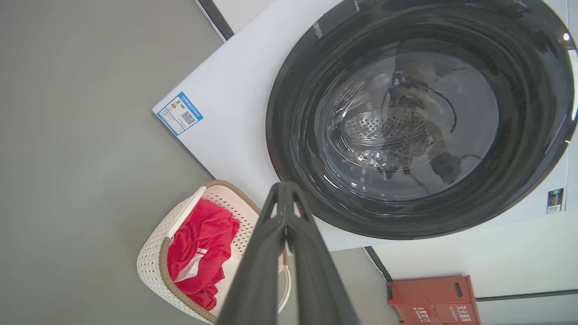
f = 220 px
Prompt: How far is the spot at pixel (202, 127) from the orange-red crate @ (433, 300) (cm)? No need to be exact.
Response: Somewhere around 182 cm.

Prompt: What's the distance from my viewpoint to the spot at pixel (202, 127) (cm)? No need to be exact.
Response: 51 cm from the camera.

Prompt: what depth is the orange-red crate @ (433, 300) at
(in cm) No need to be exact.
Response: I'd say 143 cm.

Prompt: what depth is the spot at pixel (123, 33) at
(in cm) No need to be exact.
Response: It's about 55 cm away.

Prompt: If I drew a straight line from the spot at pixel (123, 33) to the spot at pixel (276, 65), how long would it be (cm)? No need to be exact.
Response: Straight line: 47 cm.

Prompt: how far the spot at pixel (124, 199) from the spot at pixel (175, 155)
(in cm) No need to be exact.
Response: Straight line: 16 cm.

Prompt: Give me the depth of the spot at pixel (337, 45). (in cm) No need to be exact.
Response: I'd estimate 32 cm.

